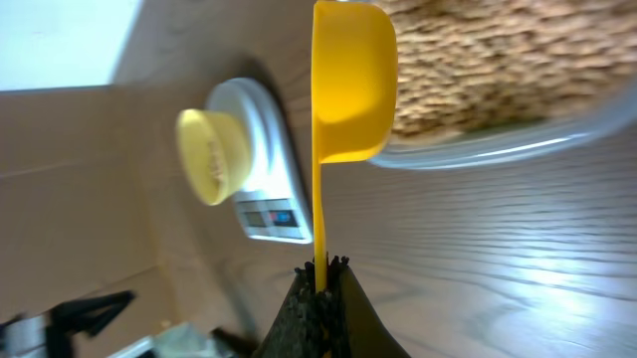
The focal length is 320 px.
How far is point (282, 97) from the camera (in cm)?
38.0
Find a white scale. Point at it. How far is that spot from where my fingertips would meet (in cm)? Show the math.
Where the fingertips would meet: pixel (314, 295), depth: about 9.5 cm
White scale: pixel (271, 204), depth: about 42.0 cm
Ahead = object depth - fingertip depth = 42.0 - 9.5 = 32.5 cm
Right of the fingertips: about -5.7 cm
Down from the fingertips: about 0.0 cm
Distance = sqrt(ahead^2 + right^2 + down^2) = sqrt(32.5^2 + (-5.7)^2 + 0.0^2) = 33.0 cm
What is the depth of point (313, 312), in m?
0.072
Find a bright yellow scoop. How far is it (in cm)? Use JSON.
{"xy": [354, 58], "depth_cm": 10.9}
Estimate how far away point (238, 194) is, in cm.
47.4
